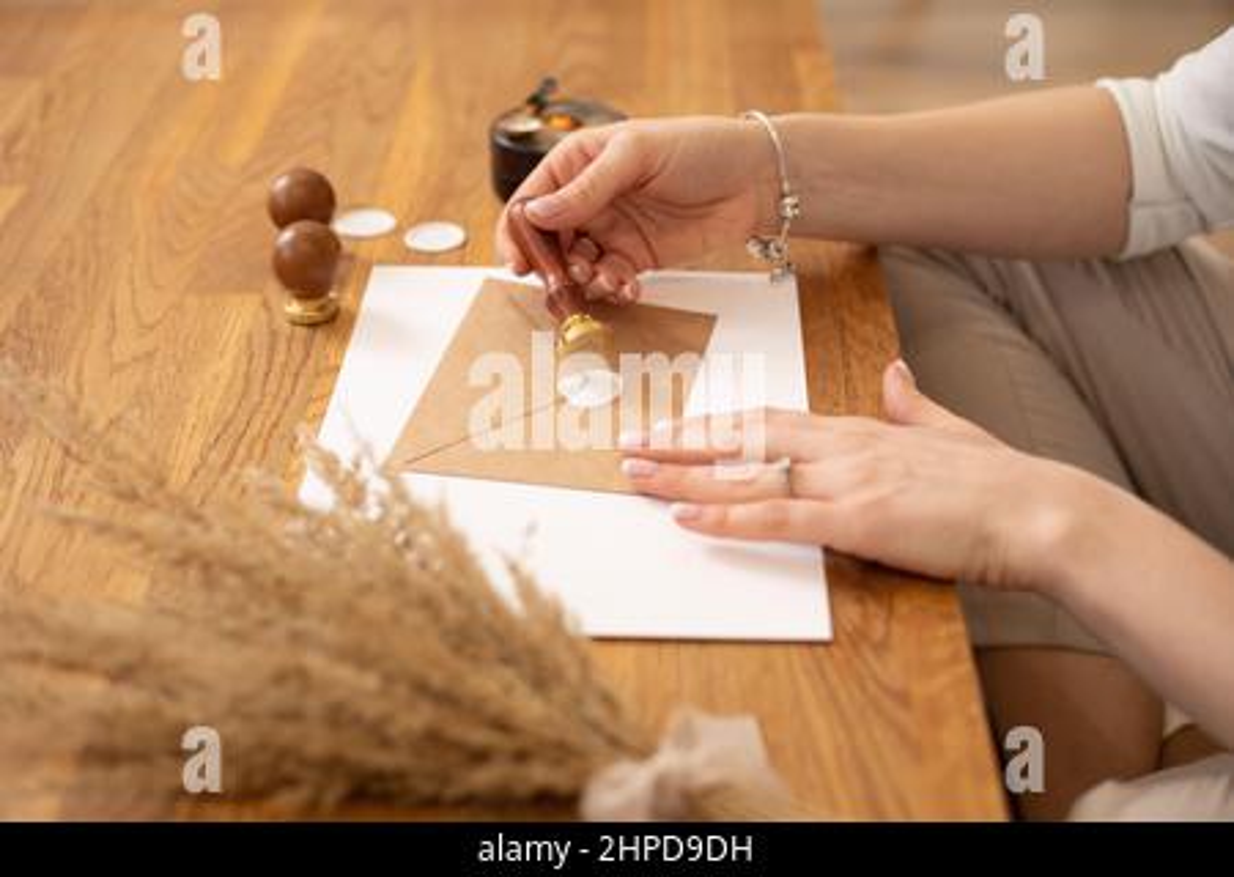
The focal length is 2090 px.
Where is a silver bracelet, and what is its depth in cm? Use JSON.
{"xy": [782, 209], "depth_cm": 96.3}
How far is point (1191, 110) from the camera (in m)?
0.968
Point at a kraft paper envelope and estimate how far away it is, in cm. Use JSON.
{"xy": [525, 401], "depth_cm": 86.3}
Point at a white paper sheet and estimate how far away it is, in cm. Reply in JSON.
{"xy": [582, 524], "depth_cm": 79.7}
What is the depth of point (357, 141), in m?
1.076
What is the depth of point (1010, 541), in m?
0.772
